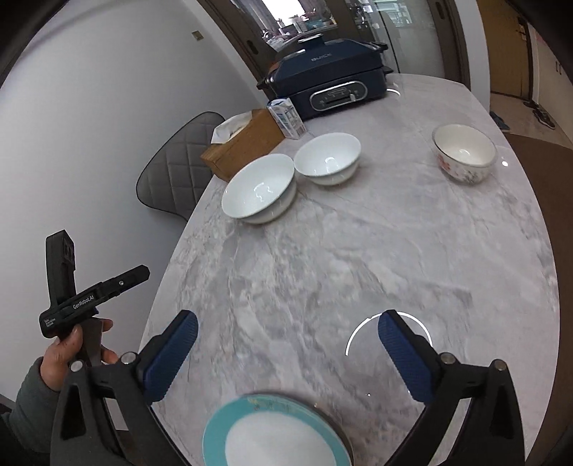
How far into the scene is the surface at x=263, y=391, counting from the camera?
The surface at x=263, y=391 sits about 24.6 centimetres away.
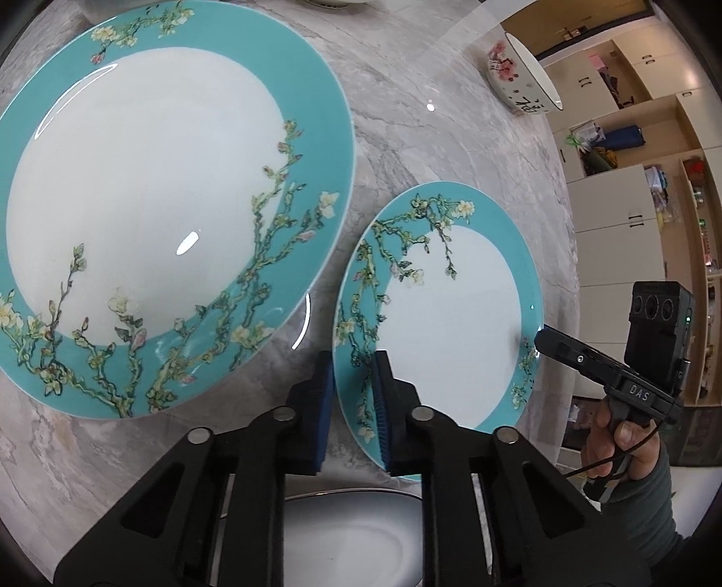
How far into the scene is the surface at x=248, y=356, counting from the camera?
The surface at x=248, y=356 sits about 9.2 centimetres away.
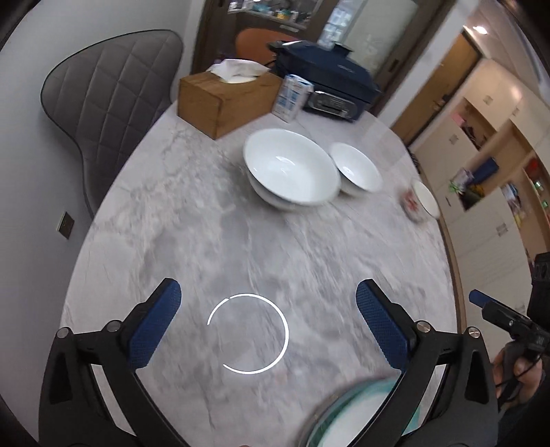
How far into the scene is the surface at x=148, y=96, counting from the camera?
The surface at x=148, y=96 sits about 55.0 centimetres away.
